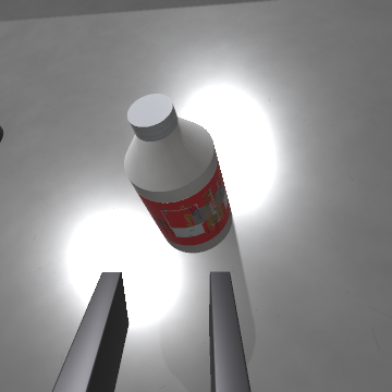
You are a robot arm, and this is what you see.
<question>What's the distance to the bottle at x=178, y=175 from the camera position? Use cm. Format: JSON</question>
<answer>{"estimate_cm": 23.6}</answer>
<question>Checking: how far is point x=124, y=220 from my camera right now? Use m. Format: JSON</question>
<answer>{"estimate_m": 0.353}</answer>
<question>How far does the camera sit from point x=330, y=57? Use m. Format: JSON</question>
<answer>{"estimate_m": 0.423}</answer>
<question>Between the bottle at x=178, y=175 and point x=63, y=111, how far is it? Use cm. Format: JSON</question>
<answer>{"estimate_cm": 30.7}</answer>
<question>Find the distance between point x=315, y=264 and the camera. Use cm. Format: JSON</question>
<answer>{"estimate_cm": 28.7}</answer>
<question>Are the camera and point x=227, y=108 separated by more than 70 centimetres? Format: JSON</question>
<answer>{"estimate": false}</answer>
